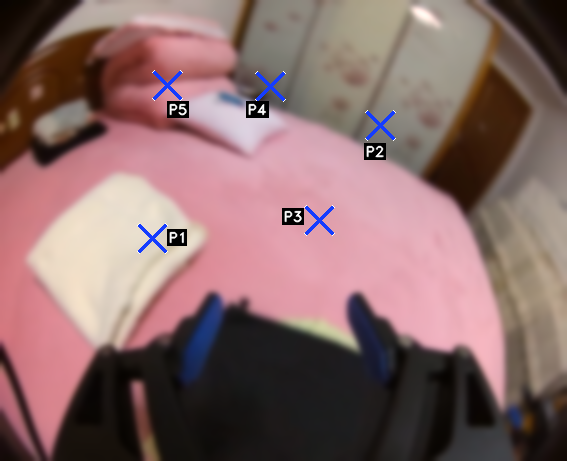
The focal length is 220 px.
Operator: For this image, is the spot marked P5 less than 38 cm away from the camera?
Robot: No
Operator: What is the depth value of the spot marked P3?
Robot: ~52.5 cm
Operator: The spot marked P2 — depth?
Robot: ~140.8 cm
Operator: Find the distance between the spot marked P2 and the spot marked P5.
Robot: ~149.2 cm
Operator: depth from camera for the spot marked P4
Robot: ~150.6 cm
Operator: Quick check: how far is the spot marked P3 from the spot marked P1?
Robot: ~37.2 cm
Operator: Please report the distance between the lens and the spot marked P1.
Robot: ~31.4 cm
